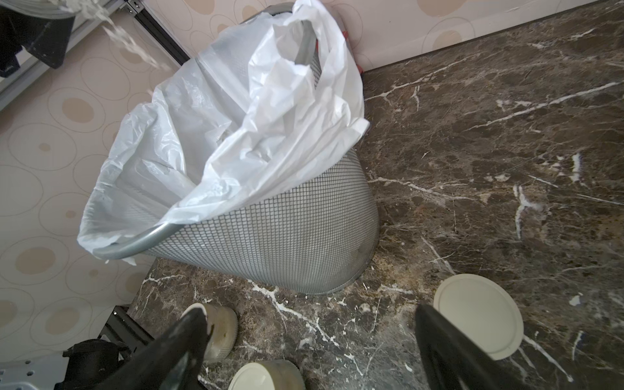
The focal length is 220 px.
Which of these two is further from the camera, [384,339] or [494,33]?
[494,33]

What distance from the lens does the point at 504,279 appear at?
0.25 meters

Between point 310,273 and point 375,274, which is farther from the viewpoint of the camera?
point 375,274

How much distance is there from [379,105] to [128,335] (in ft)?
2.61

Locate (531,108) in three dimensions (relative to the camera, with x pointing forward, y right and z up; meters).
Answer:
(0.328, 0.332, 0.121)

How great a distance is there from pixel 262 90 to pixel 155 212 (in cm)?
21.4

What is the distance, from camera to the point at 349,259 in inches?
11.18

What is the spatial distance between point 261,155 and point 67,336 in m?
0.82

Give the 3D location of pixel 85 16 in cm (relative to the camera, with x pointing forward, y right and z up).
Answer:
(56.0, -58.0, 42.4)

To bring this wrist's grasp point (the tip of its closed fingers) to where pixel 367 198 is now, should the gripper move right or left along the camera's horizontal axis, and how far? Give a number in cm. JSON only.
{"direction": "right", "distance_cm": 7.5}

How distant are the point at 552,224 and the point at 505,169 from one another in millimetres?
83

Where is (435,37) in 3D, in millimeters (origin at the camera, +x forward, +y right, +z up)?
(501, 287, 336)

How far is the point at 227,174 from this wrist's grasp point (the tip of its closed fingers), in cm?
7.5

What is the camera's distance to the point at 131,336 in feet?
1.74

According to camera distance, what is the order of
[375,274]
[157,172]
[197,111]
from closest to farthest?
[157,172], [197,111], [375,274]

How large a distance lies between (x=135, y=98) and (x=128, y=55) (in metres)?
0.12

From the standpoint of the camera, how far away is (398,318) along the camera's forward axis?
0.29 m

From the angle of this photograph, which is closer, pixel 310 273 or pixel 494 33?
pixel 310 273

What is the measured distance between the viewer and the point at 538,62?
356mm

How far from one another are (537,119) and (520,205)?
136 mm

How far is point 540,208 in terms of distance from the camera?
267mm

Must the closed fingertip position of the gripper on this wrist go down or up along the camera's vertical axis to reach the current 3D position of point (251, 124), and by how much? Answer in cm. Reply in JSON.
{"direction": "up", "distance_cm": 8.1}

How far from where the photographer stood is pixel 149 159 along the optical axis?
261 mm

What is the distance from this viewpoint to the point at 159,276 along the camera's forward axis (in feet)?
1.97

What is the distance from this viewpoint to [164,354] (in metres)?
0.07

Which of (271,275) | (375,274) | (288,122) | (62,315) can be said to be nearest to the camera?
(288,122)

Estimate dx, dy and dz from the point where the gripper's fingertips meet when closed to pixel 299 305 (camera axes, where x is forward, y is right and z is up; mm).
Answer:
(266, -19, -122)
